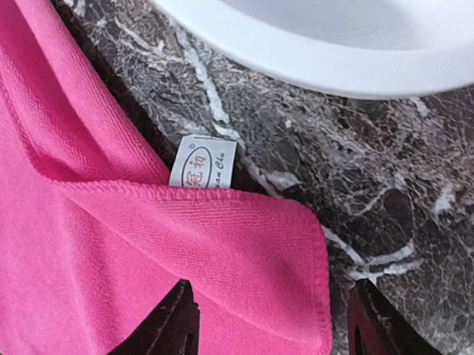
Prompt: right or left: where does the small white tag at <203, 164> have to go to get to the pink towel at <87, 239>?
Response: left

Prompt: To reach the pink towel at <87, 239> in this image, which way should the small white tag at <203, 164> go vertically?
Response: down

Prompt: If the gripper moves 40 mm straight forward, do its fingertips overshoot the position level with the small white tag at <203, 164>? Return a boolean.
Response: false

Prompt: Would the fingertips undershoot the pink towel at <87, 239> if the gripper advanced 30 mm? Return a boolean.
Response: true

